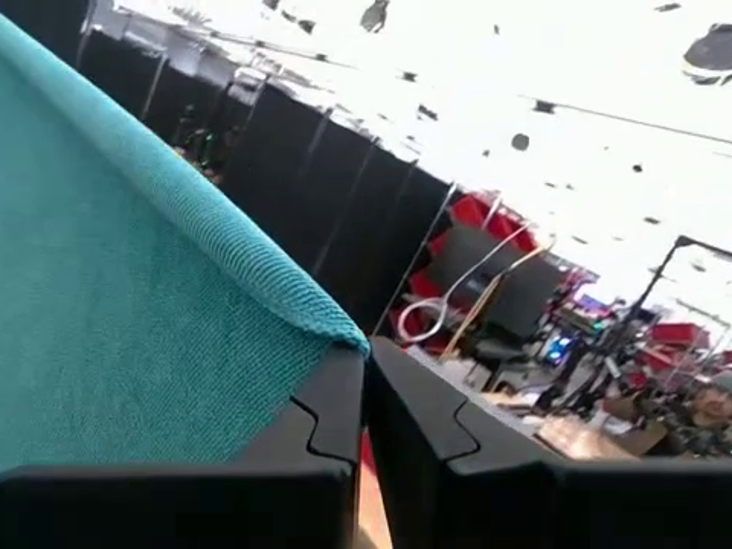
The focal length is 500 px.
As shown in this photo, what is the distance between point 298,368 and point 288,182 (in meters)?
3.211

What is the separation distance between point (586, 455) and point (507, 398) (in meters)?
0.390

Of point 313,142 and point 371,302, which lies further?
point 371,302

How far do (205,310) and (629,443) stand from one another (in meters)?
2.781

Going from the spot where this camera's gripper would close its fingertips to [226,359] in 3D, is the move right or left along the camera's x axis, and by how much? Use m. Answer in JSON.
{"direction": "left", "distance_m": 0.033}

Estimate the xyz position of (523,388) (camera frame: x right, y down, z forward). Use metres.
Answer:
(0.804, 0.585, 2.642)

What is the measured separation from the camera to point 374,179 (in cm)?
362.1

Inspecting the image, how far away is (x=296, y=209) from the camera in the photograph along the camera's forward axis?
10.940 feet

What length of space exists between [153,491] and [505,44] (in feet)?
12.814

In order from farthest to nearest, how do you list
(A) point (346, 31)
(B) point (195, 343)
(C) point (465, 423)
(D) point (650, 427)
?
(A) point (346, 31), (D) point (650, 427), (B) point (195, 343), (C) point (465, 423)

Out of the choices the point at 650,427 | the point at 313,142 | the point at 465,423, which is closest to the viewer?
the point at 465,423

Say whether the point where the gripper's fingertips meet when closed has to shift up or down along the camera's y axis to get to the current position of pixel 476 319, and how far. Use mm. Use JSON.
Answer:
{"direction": "down", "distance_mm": 226}

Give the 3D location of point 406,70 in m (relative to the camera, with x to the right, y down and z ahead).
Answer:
(0.306, -1.601, 3.940)

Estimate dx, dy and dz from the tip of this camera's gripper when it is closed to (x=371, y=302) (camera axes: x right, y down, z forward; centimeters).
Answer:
(3.0, 21.1, 397.7)

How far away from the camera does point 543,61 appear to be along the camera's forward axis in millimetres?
3356

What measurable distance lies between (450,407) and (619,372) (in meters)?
2.807

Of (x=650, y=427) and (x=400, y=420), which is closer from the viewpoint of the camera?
(x=400, y=420)

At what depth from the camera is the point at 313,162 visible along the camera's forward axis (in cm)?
327.0

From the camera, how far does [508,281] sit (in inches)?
109.79

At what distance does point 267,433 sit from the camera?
0.204ft

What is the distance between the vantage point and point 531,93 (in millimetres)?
3385

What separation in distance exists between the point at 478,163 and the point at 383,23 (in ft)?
4.397

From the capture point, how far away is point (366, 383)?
3.42 inches

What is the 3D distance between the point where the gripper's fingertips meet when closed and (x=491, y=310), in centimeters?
277.4

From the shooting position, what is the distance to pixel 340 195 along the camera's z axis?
11.499 ft

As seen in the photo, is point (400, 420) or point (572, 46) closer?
point (400, 420)

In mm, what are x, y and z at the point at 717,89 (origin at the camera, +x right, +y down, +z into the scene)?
(1835, -974, 2775)
